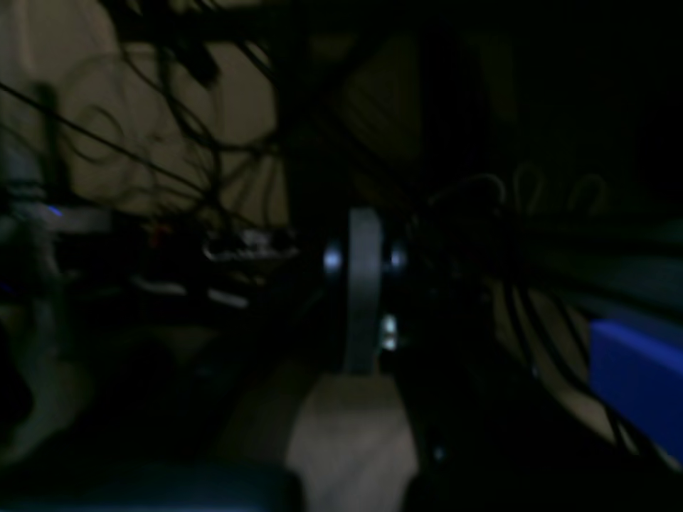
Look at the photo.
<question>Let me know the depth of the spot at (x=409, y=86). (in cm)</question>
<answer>77.8 cm</answer>
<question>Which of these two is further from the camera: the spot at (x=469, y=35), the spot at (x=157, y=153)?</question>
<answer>the spot at (x=157, y=153)</answer>
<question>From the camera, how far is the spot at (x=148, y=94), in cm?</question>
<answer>86.8 cm</answer>
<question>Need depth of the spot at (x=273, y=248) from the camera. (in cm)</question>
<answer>84.3 cm</answer>
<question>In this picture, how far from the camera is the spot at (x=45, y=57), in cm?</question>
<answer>88.8 cm</answer>
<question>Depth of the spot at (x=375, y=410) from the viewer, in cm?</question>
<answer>95.2 cm</answer>
